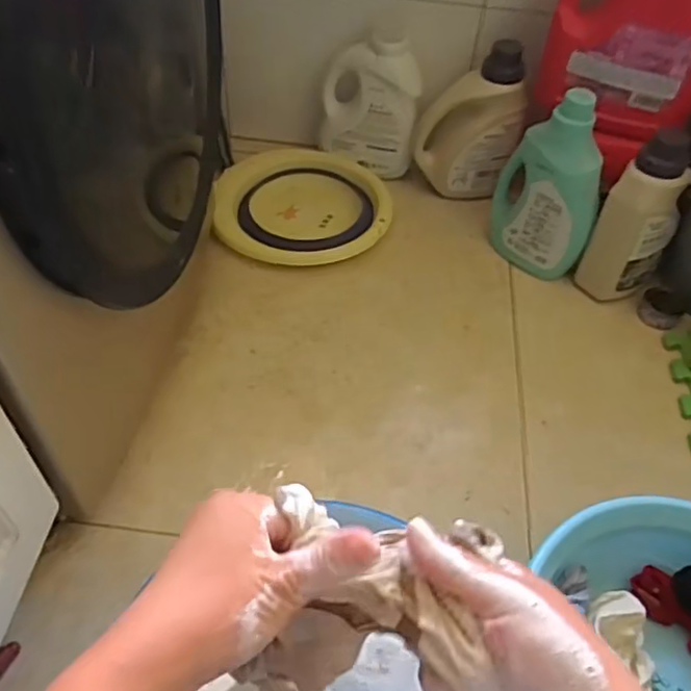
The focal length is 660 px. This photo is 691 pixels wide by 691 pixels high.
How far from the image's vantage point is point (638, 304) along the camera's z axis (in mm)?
1086

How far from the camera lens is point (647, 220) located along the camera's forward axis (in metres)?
0.986

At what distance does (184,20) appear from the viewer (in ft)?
2.711

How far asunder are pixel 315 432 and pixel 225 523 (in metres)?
0.611

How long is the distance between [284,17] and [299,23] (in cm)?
2.6

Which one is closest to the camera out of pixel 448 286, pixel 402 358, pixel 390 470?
pixel 390 470

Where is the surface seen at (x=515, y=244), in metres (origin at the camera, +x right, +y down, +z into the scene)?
(0.288, -0.172, 1.114)

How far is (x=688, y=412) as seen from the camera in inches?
37.48

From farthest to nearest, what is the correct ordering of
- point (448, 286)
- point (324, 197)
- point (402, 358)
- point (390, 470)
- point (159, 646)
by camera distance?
point (324, 197)
point (448, 286)
point (402, 358)
point (390, 470)
point (159, 646)

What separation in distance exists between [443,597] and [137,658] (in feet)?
0.426

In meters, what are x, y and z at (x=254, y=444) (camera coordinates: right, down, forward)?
(-0.121, 0.132, 0.875)

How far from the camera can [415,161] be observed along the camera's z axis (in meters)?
1.219

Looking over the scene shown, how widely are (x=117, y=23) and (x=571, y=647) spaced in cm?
80.4

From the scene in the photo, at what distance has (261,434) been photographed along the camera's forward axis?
2.908ft

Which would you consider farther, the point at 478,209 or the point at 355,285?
the point at 478,209

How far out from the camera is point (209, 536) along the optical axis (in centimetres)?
27.9

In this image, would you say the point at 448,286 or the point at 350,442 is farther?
the point at 448,286

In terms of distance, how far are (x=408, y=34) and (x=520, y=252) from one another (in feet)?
1.352

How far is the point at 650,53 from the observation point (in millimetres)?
953

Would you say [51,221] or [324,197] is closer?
[51,221]

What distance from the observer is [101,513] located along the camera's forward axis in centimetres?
75.8

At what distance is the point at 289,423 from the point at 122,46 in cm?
51.6

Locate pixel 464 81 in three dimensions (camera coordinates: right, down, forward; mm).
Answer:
(209, -463, 1154)
